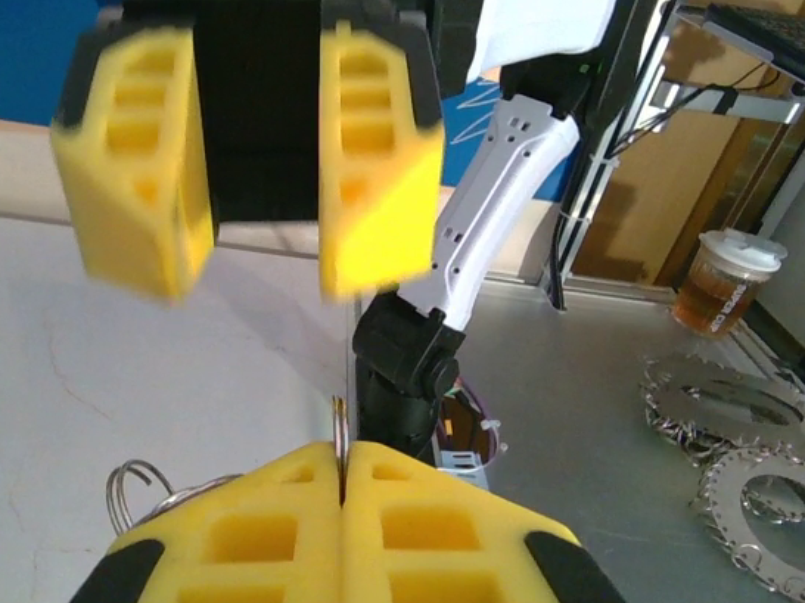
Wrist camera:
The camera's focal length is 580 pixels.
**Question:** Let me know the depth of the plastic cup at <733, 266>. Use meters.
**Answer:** ~0.728 meters

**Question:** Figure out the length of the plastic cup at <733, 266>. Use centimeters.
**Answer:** ~14.7 centimeters

